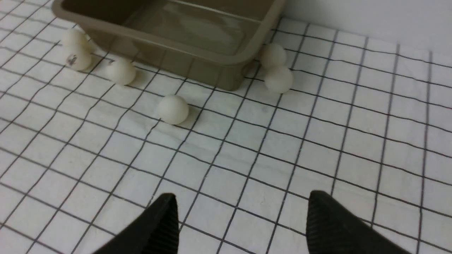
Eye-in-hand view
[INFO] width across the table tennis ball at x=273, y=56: 0.039 m
